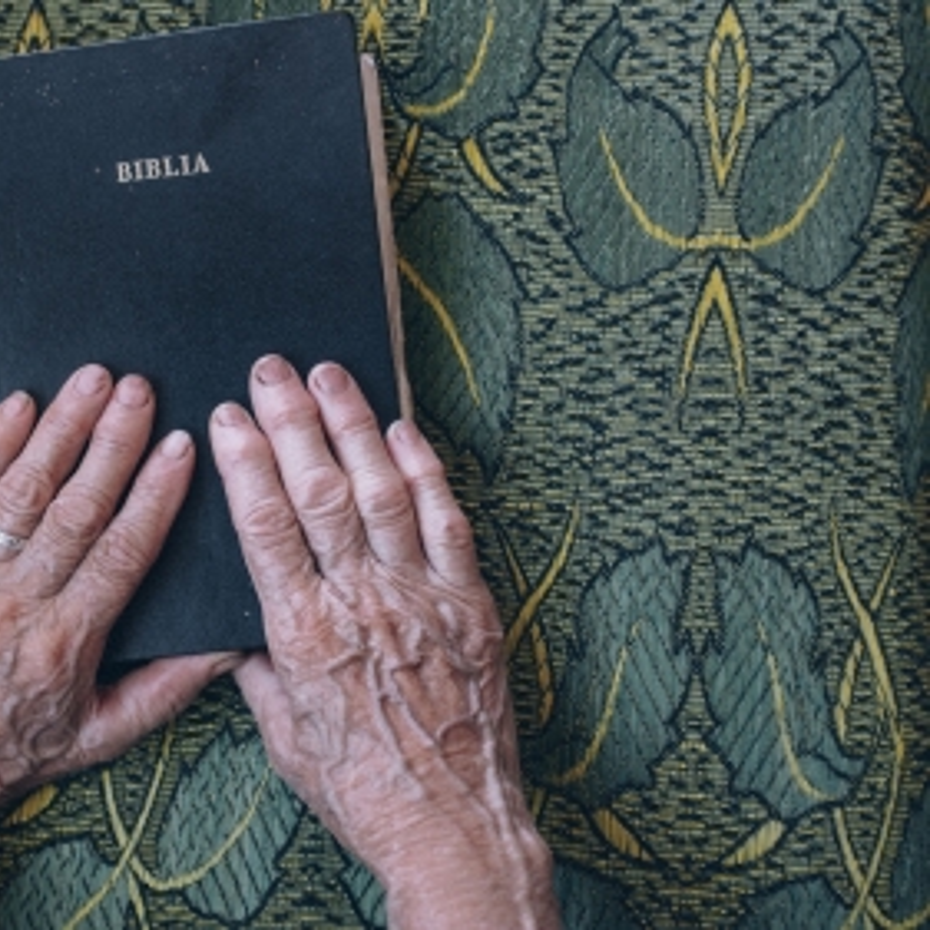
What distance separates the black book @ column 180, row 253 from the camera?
~29.5 in
